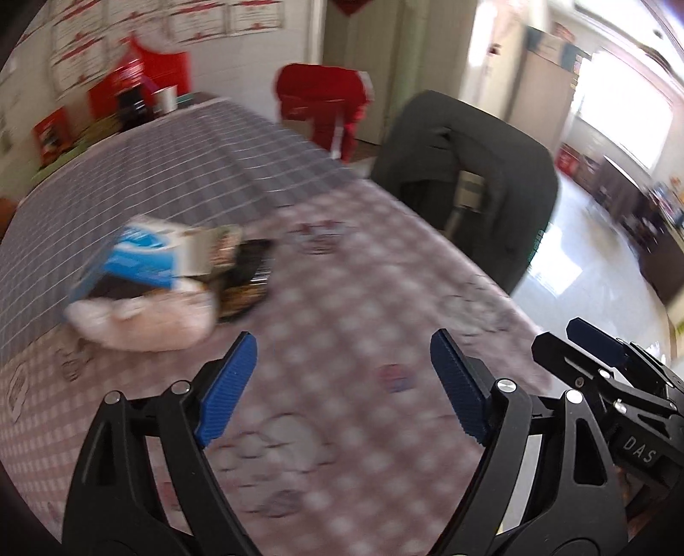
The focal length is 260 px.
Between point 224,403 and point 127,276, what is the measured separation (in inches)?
5.33

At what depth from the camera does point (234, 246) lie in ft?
0.790

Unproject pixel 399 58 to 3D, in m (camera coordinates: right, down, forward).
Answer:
(0.429, -1.594, 1.560)

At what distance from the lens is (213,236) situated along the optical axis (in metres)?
0.245

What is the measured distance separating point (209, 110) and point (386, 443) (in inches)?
32.00

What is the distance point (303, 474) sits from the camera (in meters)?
0.128

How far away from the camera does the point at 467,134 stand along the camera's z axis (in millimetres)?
569

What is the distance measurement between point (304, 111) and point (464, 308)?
853 millimetres

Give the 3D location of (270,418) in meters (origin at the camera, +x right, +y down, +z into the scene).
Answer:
(-0.049, 0.104, 0.152)

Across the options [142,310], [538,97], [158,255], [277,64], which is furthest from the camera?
[538,97]

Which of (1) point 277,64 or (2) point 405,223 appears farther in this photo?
(1) point 277,64

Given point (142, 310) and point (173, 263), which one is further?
point (173, 263)

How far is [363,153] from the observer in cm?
208.9

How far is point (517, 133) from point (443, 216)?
330mm

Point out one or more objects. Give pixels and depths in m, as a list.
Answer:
- crumpled pale tissue wad (145,317): 0.143 m
- pink checked tablecloth (342,334): 0.200 m
- grey jacket (479,171): 0.576 m

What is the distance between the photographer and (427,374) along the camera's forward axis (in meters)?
0.181

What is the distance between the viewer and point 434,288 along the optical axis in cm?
23.6

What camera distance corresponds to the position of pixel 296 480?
124mm
